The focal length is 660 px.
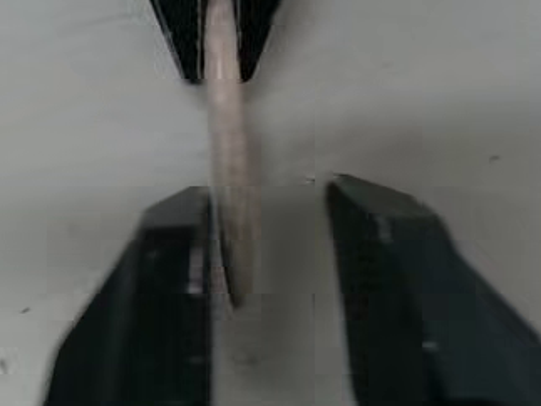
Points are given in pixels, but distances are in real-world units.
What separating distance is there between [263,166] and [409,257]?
0.03 meters

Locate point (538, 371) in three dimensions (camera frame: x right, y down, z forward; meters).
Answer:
(0.026, 0.017, 0.069)

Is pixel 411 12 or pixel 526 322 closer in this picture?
pixel 526 322

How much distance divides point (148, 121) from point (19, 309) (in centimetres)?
3.6

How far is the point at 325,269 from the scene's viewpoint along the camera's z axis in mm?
98

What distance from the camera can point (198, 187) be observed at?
0.10m

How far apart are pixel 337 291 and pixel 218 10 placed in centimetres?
4.3

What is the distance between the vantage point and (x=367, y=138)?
101 mm

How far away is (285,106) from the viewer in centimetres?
10.0

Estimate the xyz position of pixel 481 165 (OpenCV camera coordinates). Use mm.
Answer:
(32, -6, 102)

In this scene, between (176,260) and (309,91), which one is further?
(309,91)

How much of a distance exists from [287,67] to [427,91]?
0.072ft

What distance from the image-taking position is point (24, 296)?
101mm

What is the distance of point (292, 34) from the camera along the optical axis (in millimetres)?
101

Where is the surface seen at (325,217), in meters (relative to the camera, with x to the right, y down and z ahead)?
(0.008, 0.002, 0.099)

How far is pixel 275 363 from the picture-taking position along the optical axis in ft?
0.31

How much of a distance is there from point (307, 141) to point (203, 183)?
17 millimetres

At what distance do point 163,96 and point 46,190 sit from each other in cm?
2.4

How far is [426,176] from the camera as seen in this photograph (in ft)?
0.33

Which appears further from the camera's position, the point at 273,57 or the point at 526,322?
the point at 273,57

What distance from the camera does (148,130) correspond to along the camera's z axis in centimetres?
10.2
